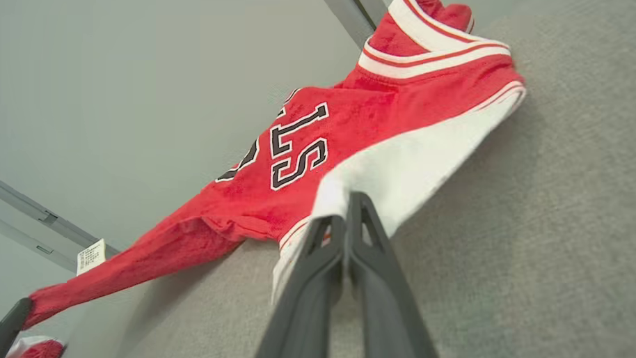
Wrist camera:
More than 20 cm between the camera and the surface at (512, 354)?
No
If I drew a straight line from the surface at (159, 127) to the surface at (467, 64), how long would it be?
71.2 cm
Estimate how far from the lens the surface at (454, 231) is.
16.4 cm, roughly.
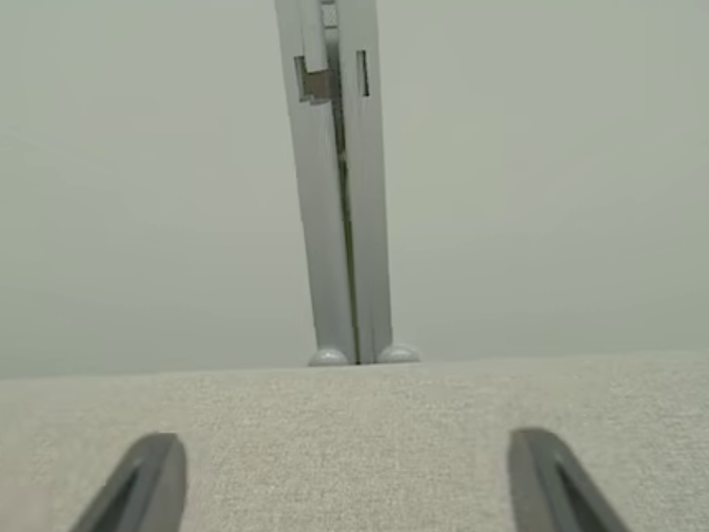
More than 30 cm between the camera and the surface at (471, 33)?
Yes
If I drew a straight line from the surface at (432, 413) to the surface at (556, 288), how long would it be?
37.0 cm
Estimate how far from the lens the surface at (32, 66) is.
70.1 cm, roughly.
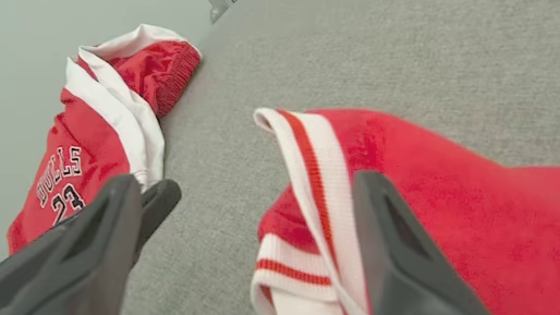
More than 150 cm between the camera and the surface at (43, 26)?
No
If I drew a straight line from the surface at (282, 97) to the surface at (43, 26), how long would it be?
59.1 cm
Estimate how far from the lens the surface at (171, 131) is.
39.8 cm, roughly.
